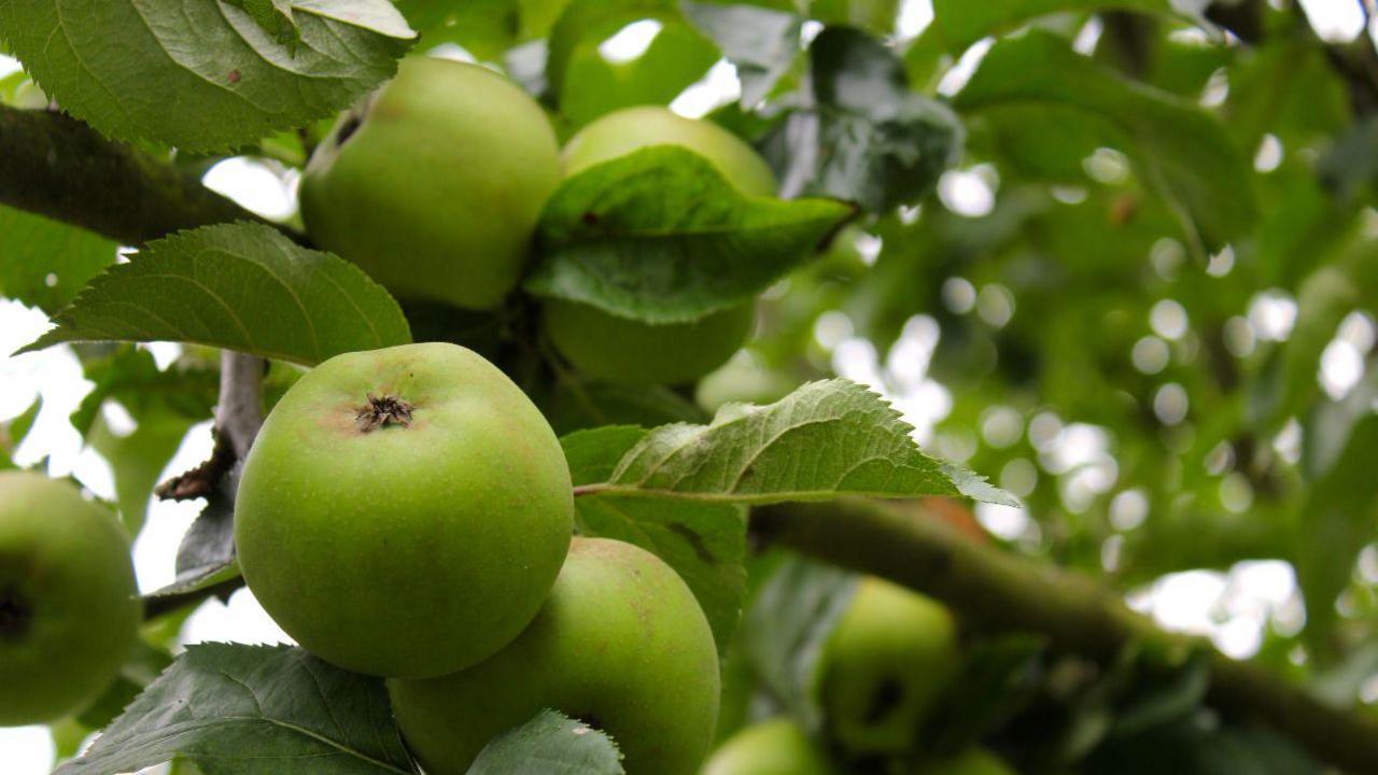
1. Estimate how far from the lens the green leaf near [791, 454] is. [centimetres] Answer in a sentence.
Its depth is about 41.6 centimeters.
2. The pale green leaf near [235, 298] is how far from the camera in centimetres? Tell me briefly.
About 41.7 centimeters from the camera.
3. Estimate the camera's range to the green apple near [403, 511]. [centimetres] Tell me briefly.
37.1 centimeters from the camera.
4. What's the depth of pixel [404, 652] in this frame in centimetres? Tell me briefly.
About 38.1 centimeters from the camera.
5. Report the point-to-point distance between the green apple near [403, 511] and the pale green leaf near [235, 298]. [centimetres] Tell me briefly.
Somewhere around 7.6 centimeters.
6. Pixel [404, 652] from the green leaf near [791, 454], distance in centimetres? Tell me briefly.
Just about 9.3 centimeters.
